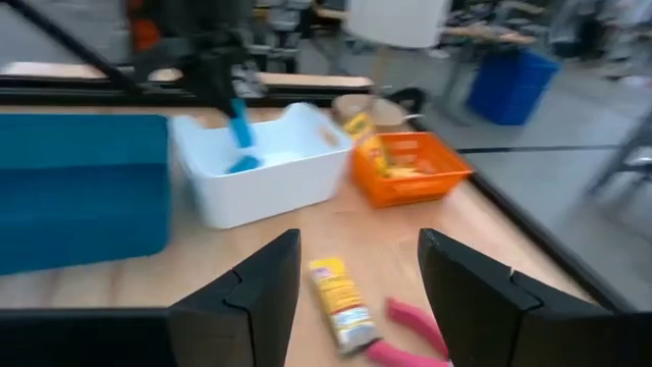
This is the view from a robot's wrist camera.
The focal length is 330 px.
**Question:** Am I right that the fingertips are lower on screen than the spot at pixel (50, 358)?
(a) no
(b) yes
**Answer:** (a)

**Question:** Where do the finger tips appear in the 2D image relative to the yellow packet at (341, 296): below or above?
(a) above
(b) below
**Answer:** (a)

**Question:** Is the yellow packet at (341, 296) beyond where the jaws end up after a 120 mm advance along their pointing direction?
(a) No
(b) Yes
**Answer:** (b)

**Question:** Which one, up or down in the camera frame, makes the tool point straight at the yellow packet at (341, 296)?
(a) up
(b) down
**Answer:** (b)

